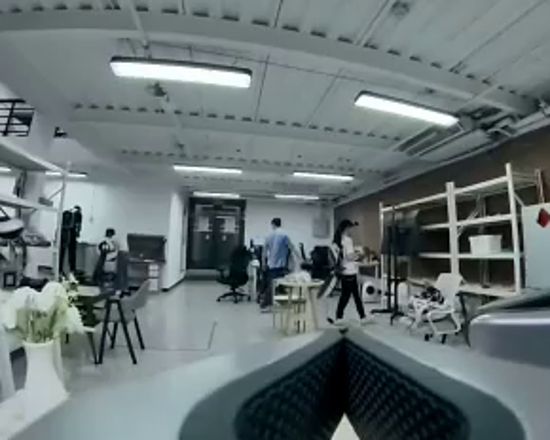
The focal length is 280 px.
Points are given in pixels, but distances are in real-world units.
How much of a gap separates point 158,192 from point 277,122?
2924mm

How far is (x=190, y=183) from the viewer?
5616 millimetres

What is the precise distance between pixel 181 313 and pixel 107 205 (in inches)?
102.97

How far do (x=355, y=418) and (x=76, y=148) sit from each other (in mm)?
6178

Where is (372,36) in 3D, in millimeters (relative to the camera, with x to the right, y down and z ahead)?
(785, -1575, 2039)

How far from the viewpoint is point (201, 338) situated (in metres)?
3.498

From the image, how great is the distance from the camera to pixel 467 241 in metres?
3.240

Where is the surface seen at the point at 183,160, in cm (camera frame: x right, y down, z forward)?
(-177.3, -111.1, 540.4)

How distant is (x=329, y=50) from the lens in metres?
2.114

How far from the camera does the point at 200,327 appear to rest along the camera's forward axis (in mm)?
3950

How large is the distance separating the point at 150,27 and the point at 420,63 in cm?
240.3

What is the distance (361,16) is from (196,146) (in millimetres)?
3837

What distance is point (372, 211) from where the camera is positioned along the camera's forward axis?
5.451 m

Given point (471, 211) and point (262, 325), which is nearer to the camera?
point (471, 211)

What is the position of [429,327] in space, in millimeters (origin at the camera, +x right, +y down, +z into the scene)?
(1425, 1066, 2391)

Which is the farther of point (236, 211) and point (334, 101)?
point (236, 211)

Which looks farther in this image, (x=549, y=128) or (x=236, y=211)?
(x=236, y=211)

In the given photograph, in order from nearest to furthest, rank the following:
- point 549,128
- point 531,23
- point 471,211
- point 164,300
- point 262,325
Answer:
point 531,23, point 549,128, point 471,211, point 262,325, point 164,300

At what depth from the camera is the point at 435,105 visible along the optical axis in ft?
9.588

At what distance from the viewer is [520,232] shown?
7.713 ft

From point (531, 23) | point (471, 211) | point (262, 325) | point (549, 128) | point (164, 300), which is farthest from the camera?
point (164, 300)

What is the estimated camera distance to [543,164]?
7.862 feet

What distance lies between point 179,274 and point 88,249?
1.903 m
